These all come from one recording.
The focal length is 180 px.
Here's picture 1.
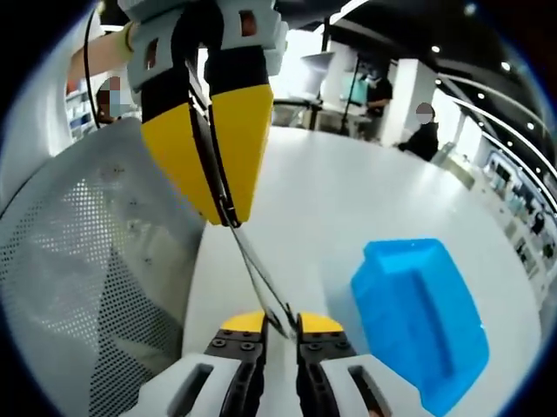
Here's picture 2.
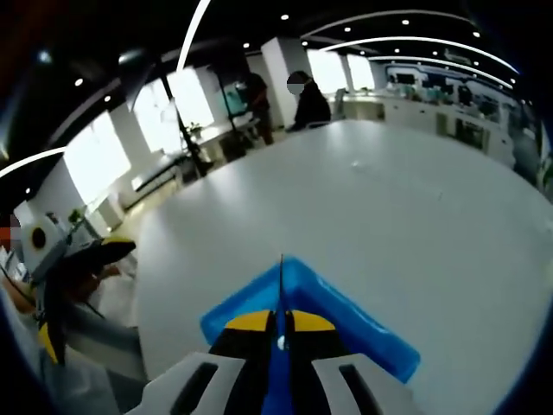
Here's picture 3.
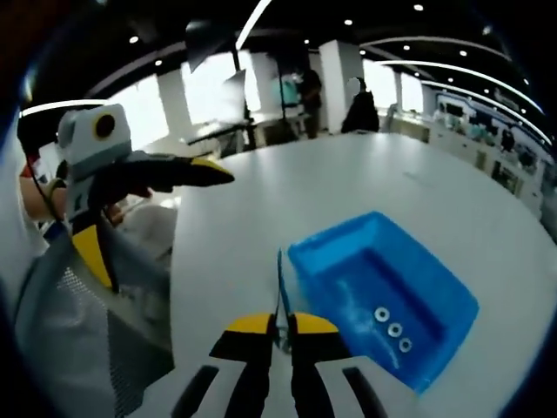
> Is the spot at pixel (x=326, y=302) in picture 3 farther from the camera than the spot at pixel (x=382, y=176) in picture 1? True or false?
false
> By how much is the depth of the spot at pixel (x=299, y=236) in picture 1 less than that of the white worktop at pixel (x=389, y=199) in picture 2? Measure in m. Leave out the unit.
0.080
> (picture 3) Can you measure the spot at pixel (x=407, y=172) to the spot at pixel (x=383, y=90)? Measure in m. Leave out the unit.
4.781
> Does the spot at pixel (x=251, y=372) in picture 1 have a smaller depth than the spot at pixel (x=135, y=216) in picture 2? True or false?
true
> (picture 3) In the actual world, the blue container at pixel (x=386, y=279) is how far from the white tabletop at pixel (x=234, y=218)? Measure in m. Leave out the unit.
0.259
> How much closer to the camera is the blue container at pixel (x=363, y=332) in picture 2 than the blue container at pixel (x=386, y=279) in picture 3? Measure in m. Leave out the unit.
0.049
